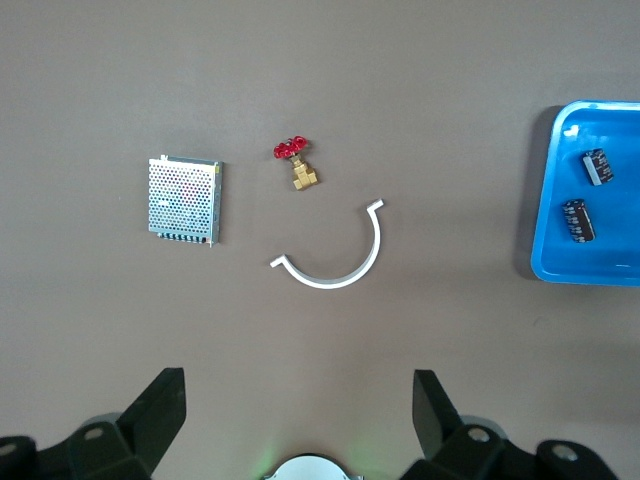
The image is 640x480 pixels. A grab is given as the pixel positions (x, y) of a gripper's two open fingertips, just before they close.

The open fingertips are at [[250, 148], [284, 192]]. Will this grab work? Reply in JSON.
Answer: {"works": false, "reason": "misses"}

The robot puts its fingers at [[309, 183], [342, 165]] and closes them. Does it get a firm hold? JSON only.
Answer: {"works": false, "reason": "finger_hits_object"}

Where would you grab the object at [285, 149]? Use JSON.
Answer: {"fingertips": [[282, 172], [315, 154]]}

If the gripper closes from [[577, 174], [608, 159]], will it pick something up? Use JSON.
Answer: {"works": true}

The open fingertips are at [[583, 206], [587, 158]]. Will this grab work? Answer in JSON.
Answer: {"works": false, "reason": "finger_hits_object"}

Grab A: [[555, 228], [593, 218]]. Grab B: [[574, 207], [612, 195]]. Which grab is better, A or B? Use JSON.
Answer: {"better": "A", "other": "finger_hits_object"}

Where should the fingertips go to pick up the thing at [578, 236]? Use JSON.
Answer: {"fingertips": [[553, 226], [593, 209]]}

